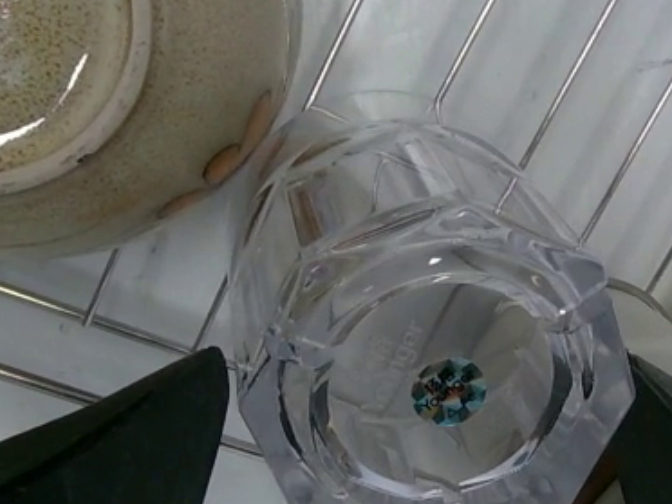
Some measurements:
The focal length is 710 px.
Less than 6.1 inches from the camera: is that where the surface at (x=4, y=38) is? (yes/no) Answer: yes
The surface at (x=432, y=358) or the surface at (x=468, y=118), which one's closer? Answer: the surface at (x=432, y=358)
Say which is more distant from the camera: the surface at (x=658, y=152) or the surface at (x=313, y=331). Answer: the surface at (x=658, y=152)
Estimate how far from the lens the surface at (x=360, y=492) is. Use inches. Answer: 4.7 inches
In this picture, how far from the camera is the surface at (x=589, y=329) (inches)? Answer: 4.5 inches
